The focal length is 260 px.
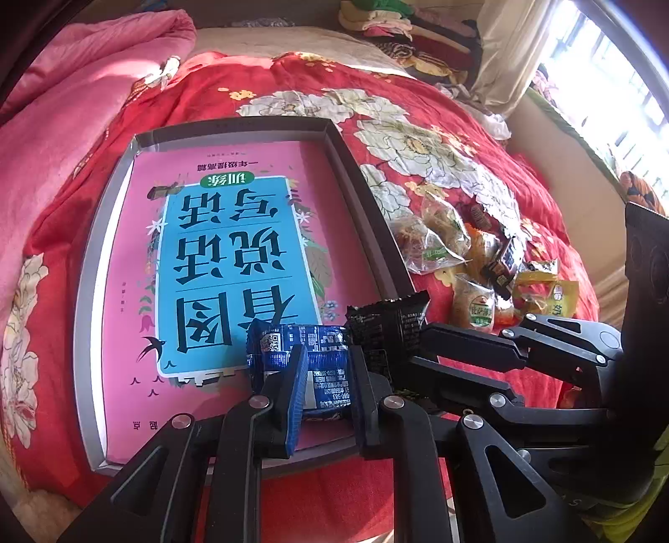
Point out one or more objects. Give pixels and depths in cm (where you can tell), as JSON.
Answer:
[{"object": "blue snack packet", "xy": [301, 341]}, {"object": "black snack packet", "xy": [388, 326], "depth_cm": 12.5}, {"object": "grey tray", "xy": [359, 200], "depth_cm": 21.4}]

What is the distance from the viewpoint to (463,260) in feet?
0.61

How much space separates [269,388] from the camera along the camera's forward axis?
8.7 centimetres

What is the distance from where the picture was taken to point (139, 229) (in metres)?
0.17

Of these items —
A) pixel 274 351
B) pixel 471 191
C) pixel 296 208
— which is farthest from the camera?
pixel 471 191

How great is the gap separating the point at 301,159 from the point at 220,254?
136mm

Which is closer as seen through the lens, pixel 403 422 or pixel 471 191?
pixel 403 422

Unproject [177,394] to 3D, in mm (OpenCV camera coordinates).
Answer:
(-95, 67, 130)

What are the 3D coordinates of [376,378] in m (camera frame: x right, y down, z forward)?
(0.018, 0.035, 0.092)

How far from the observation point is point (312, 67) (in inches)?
16.05

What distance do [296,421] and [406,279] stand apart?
12.3 cm

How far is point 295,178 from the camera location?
9.08 inches

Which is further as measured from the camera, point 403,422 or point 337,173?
point 337,173

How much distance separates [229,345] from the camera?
0.15 metres

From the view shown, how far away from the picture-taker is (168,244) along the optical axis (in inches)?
6.74

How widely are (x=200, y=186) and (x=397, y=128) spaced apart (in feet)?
0.95

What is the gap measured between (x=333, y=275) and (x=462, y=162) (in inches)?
10.89

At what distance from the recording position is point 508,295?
7.83 inches
